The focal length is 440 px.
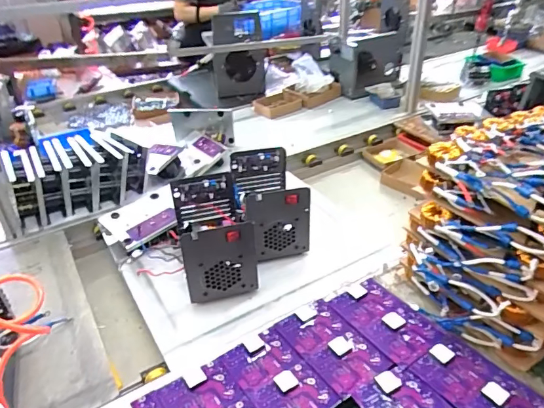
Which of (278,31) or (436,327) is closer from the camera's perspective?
(436,327)

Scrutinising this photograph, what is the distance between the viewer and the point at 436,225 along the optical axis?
2.662ft

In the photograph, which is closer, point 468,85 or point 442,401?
point 442,401

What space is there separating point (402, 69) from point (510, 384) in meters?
1.749

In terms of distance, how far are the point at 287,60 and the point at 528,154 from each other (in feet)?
5.727

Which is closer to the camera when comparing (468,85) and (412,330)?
(412,330)

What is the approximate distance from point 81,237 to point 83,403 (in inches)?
21.14

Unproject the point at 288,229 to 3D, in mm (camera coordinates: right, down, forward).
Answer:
(39, 60, 1008)

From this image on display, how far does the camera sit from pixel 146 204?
3.843ft

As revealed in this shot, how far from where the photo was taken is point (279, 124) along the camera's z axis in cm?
178.4

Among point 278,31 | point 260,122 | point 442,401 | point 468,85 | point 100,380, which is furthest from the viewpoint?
point 278,31

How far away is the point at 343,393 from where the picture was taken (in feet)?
2.380

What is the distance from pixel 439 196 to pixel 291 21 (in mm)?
2136

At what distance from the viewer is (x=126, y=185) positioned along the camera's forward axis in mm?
1307

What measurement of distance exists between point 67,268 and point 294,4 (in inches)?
85.70

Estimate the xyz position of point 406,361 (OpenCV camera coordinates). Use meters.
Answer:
(0.237, 0.277, 0.769)

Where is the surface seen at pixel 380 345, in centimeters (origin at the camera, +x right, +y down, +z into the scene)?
(19.9, 25.8, 80.0)

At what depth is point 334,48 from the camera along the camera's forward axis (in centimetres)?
186.7

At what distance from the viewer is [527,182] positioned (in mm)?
701

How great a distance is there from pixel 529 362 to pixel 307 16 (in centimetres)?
213.3

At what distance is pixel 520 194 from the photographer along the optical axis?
0.682m

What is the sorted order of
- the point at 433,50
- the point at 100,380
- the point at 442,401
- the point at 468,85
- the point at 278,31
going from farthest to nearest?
the point at 278,31 → the point at 433,50 → the point at 468,85 → the point at 100,380 → the point at 442,401

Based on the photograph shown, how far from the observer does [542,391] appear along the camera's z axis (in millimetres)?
738
